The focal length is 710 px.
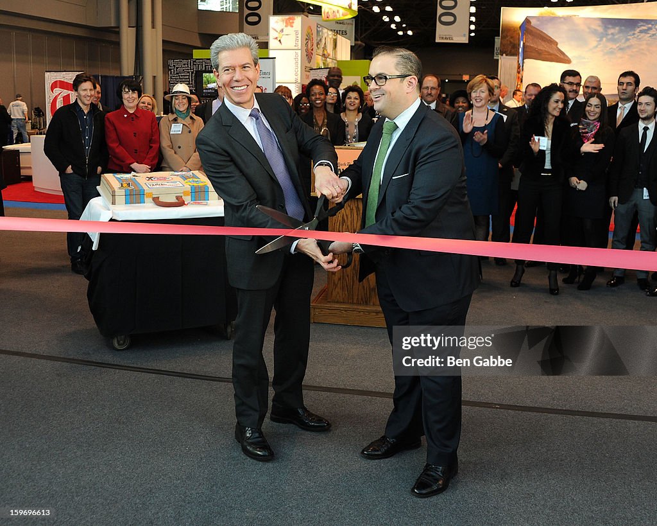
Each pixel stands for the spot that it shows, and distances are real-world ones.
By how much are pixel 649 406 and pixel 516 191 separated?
3294 millimetres

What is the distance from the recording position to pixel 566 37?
35.6 feet

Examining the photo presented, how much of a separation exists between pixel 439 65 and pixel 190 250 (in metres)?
39.2

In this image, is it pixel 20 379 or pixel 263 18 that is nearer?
pixel 20 379

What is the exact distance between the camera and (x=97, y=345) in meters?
4.01

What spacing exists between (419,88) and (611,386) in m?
2.01

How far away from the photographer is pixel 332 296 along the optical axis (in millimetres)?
4566

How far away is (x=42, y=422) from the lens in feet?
9.87

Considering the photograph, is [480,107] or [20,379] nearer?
[20,379]

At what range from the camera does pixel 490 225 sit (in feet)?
26.0

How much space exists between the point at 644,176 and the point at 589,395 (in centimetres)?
260

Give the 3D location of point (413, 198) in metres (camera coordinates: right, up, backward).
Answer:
(0.27, 0.20, -2.23)

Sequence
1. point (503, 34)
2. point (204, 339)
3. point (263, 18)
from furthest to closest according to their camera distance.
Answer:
point (263, 18) → point (503, 34) → point (204, 339)

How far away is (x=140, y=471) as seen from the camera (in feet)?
8.51

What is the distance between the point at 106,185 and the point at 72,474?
184 centimetres

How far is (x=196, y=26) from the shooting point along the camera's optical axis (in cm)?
2347

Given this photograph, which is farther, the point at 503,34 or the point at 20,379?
the point at 503,34

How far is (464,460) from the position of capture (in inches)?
106

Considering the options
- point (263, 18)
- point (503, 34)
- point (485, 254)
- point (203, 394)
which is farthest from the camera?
point (263, 18)

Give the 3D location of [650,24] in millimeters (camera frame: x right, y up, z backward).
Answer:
(4854, 3584, -10633)

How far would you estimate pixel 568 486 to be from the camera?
2.53m

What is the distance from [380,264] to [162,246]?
1.75m

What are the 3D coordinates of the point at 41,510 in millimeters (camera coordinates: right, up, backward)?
(-950, -817, -2336)
